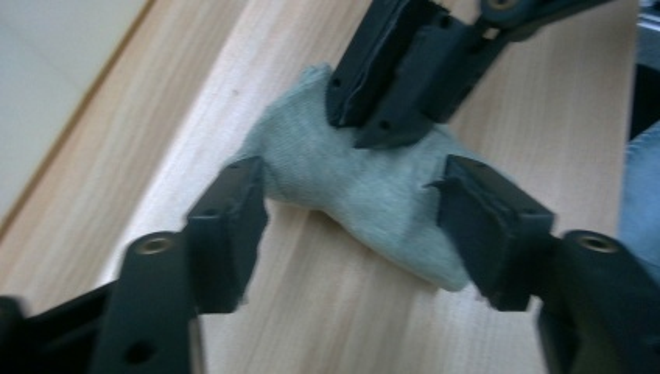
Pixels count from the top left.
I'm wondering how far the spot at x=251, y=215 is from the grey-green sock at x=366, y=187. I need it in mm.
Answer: My estimate is 38mm.
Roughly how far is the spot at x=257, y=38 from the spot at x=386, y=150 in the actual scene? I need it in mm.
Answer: They're about 95mm apart.
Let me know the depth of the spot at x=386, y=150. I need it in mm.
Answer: Maybe 99mm.
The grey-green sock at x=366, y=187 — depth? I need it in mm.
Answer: About 104mm.
